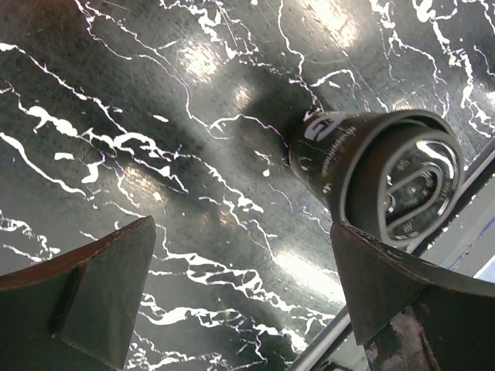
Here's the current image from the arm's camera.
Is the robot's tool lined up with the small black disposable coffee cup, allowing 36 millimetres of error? No
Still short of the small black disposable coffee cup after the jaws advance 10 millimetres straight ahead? Yes
